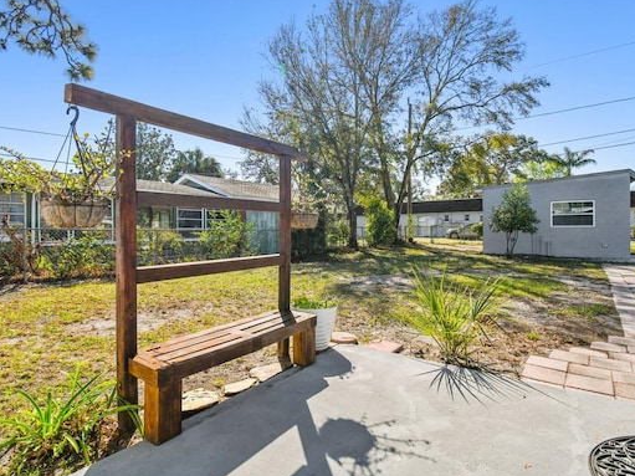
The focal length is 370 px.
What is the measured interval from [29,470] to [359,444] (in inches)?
66.4

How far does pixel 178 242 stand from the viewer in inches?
426

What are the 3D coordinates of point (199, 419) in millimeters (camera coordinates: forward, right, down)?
(2317, -738, 1126)

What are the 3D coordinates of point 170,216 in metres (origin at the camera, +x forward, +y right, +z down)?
(16.27, -6.53, -0.96)

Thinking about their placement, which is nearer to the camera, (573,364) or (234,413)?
(234,413)

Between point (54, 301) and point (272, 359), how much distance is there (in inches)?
176

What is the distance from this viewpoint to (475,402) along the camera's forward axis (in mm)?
2575

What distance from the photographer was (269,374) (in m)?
3.08

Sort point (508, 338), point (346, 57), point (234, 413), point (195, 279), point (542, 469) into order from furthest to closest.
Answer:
point (346, 57) > point (195, 279) > point (508, 338) > point (234, 413) > point (542, 469)

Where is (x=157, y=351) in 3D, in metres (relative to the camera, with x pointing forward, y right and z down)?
(2.23, -0.97, 0.68)

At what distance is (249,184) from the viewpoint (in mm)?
18888

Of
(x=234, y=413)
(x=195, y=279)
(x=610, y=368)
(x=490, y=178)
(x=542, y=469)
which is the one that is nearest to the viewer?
(x=542, y=469)

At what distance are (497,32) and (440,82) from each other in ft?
9.55

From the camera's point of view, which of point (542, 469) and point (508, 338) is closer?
point (542, 469)

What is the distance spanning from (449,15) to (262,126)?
371 inches

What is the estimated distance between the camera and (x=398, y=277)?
8.85 meters

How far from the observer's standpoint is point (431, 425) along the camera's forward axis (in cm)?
226

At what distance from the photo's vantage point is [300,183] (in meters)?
5.09

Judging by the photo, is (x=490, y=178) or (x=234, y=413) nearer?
(x=234, y=413)

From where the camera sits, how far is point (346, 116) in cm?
1553

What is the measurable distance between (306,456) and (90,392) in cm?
134

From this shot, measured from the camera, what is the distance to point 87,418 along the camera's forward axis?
216 centimetres

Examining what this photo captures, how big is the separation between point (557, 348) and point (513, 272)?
21.3ft
